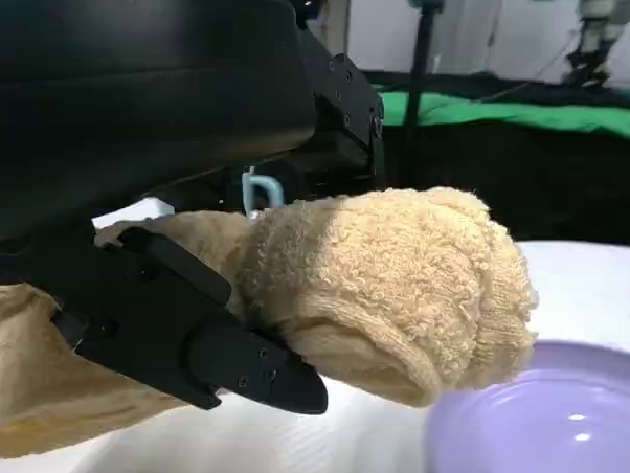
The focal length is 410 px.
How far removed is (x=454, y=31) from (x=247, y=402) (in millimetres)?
1704

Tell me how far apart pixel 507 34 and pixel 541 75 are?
219 millimetres

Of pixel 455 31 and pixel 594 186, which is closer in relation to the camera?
pixel 594 186

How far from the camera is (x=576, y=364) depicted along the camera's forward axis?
0.831ft

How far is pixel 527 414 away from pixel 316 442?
123 mm

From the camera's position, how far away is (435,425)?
0.684 ft

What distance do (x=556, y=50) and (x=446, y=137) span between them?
1.265 metres

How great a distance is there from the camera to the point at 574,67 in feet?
3.411

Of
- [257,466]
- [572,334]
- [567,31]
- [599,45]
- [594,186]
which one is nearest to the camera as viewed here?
[257,466]

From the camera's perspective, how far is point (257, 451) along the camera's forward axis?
211 millimetres

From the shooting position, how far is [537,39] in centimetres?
160.6

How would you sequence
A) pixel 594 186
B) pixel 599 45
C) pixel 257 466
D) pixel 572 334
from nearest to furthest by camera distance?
pixel 257 466
pixel 572 334
pixel 594 186
pixel 599 45

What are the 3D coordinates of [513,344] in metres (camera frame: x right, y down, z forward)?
(0.054, 0.030, 0.111)

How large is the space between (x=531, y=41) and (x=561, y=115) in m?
1.156

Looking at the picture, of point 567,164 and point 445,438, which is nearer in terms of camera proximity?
point 445,438

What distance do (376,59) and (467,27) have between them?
37.1 cm

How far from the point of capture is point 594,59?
3.308 ft

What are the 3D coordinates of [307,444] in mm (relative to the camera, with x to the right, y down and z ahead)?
(-4, 111, 216)

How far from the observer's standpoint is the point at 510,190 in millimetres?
708

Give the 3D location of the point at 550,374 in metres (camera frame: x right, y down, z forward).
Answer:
(0.149, 0.087, 0.254)

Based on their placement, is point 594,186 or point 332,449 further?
point 594,186

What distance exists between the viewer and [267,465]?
204 millimetres

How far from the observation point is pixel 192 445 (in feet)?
0.702
